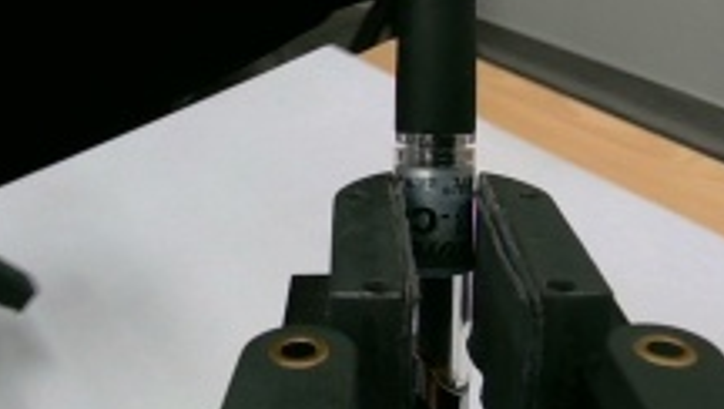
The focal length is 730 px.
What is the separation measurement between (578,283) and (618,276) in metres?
0.353

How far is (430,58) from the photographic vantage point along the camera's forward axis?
9.7 centimetres

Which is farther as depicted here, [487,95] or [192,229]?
[487,95]

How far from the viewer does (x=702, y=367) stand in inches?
2.59

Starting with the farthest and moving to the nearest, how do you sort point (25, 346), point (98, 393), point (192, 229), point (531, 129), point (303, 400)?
1. point (531, 129)
2. point (192, 229)
3. point (25, 346)
4. point (98, 393)
5. point (303, 400)

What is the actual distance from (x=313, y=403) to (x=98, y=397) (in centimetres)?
34.7

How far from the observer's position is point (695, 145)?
1487 mm

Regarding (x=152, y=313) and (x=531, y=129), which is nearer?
(x=152, y=313)

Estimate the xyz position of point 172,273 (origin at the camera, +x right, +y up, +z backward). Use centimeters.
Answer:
(-11.4, -4.1, -44.2)

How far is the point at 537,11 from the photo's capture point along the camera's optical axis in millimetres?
1711

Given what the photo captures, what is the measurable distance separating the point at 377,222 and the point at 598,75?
167.6 centimetres

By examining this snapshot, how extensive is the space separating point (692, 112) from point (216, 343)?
55.25 inches

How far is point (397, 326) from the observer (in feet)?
0.248

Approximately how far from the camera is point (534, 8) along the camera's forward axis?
1.710 metres

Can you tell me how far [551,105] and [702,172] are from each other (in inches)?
5.21

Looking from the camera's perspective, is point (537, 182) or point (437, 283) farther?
point (537, 182)

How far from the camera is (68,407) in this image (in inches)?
14.57

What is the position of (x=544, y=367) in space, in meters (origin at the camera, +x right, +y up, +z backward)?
(0.019, -0.016, -0.074)

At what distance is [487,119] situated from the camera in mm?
580

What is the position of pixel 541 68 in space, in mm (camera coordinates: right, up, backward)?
(429, 325, -1727)

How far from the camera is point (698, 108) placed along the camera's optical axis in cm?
151.9

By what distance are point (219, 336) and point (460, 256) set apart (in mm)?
322

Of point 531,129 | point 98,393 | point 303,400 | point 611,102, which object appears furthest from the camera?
point 611,102
